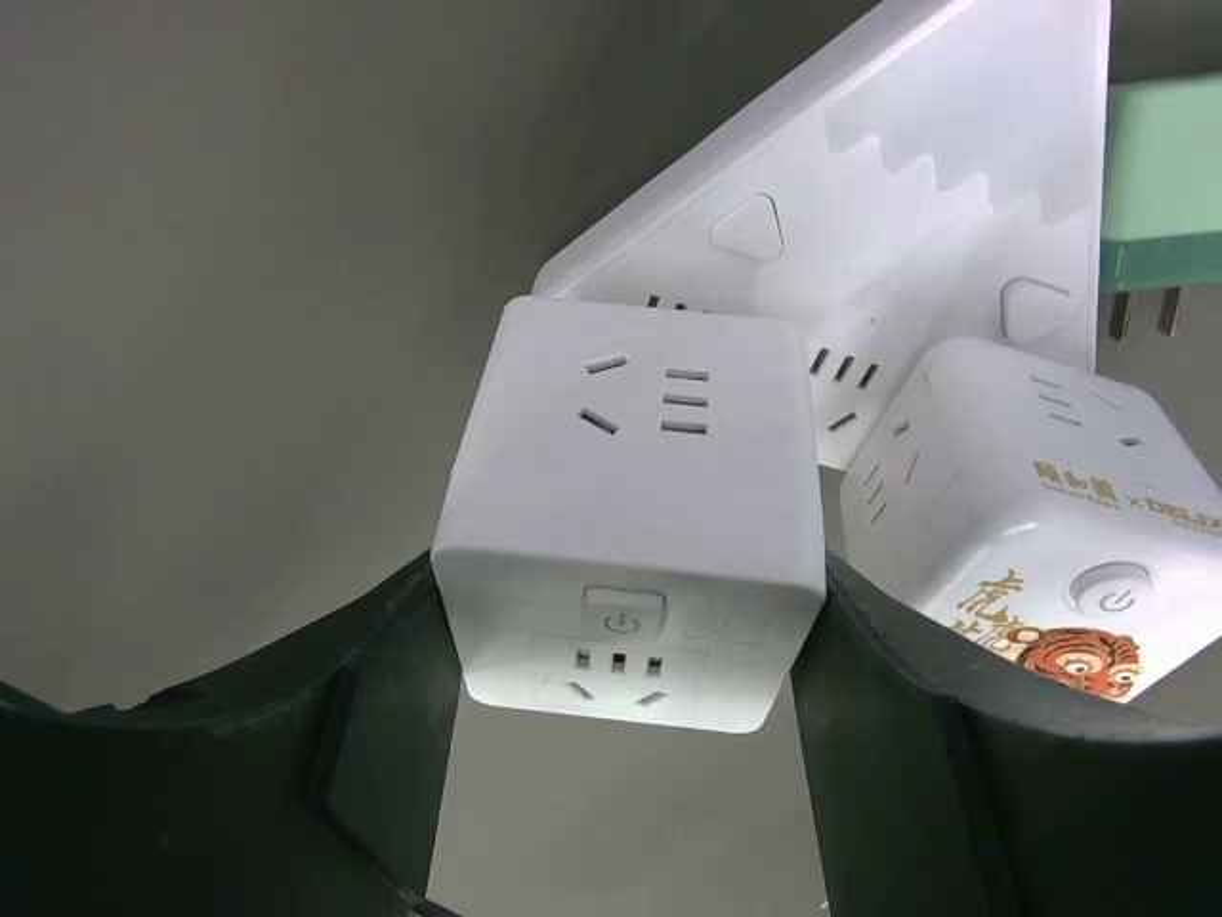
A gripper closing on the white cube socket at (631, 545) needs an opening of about 5.8 cm.
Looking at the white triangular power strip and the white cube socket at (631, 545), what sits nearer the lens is the white cube socket.
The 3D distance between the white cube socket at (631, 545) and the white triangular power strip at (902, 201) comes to 9.3 cm.
